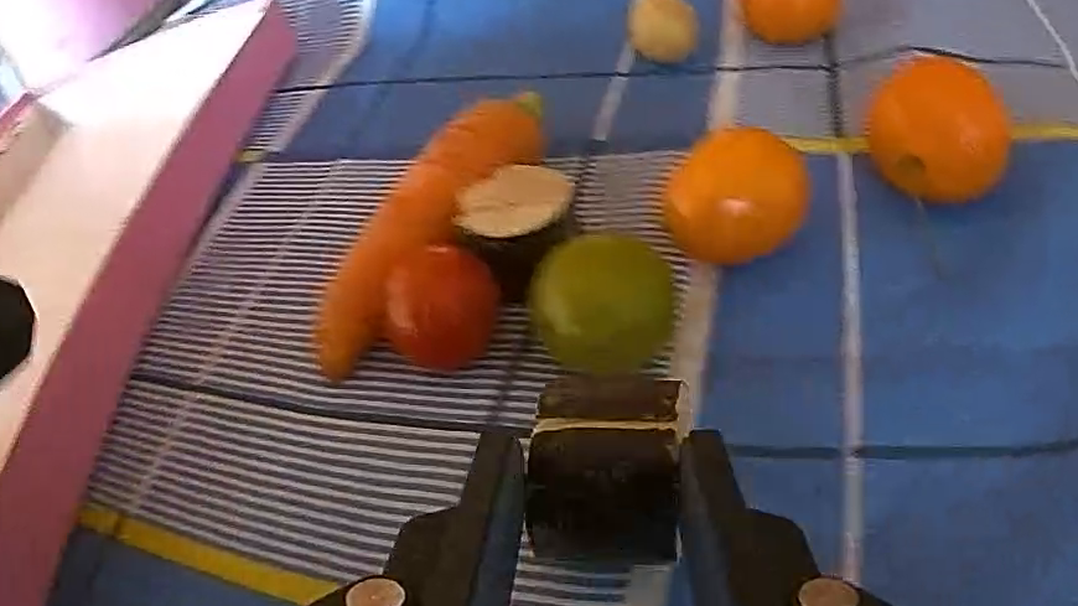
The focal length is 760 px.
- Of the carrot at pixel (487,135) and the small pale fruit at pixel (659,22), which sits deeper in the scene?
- The small pale fruit
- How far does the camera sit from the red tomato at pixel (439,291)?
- 179mm
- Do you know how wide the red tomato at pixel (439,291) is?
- 27mm
